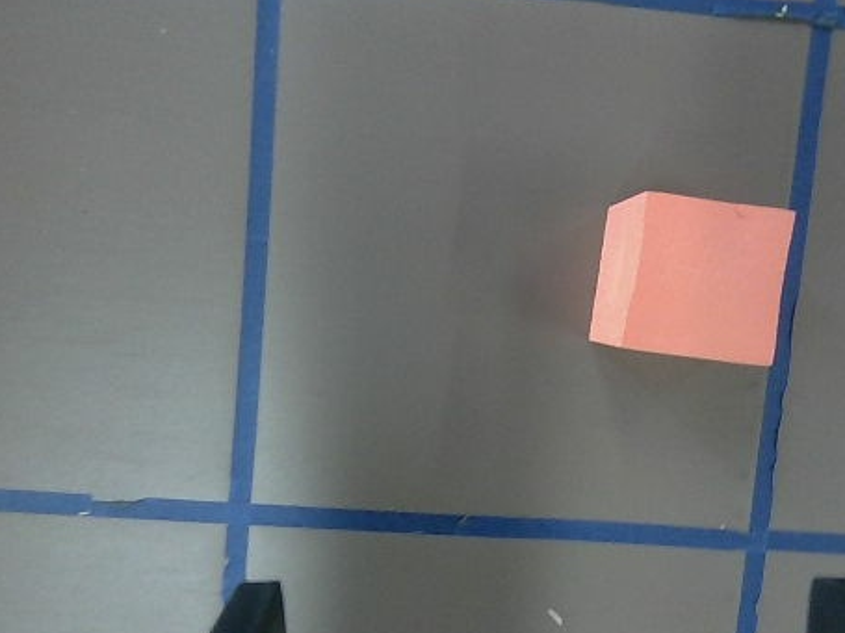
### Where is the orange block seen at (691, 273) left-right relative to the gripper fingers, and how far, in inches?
2.6 right

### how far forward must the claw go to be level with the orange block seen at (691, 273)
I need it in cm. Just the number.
18.8

